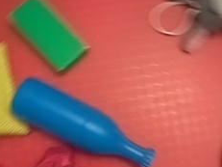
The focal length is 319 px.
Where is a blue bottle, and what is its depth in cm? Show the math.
Location: (75, 122)
Edge pixels: (15, 92), (153, 161)
Size in pixels = √((153 - 15)² + (161 - 92)²) = 154 px
Physical size ≈ 12.7 cm
Distance from the camera = focal length × physical size / size in pixels = 319 × 12.7 / 154 = 26.3 cm
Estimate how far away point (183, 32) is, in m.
0.301
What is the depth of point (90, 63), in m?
0.287
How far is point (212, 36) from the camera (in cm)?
30.4
